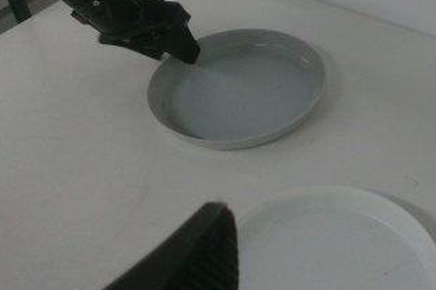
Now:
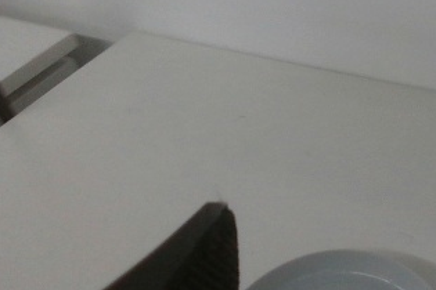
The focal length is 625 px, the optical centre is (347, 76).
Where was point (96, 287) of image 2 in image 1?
[100, 194]
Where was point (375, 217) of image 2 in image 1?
[382, 161]
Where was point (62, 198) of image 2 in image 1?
[73, 104]
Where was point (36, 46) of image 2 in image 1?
out of view
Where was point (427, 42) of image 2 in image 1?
out of view
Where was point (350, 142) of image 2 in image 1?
[364, 85]
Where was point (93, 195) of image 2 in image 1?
[104, 105]
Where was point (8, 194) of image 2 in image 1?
[19, 94]
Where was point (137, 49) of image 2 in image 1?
out of view
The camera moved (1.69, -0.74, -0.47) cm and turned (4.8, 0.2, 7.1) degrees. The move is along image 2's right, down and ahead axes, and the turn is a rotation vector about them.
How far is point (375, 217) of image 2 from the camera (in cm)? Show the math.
In image 1: (382, 161)
Lens distortion: small
With the camera's turn undone = (382, 161) rotated by (-4.8, -0.2, -7.1) degrees = (394, 210)
Shift in x = 394 - 375 = 19 px
Pixels from centre = 394 - 347 = 47 px
Depth = (focal length * move right - pixels from centre * move ahead) / shift = (625 * 1.69 - 47 * (-0.47)) / 19 = (1056.25 - (-22.09)) / 19 = 1078.34 / 19 = 56.8 cm
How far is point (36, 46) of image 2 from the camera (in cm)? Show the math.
In image 1: out of view, so can't triangulate
Depth by eye ~ 94.4 cm
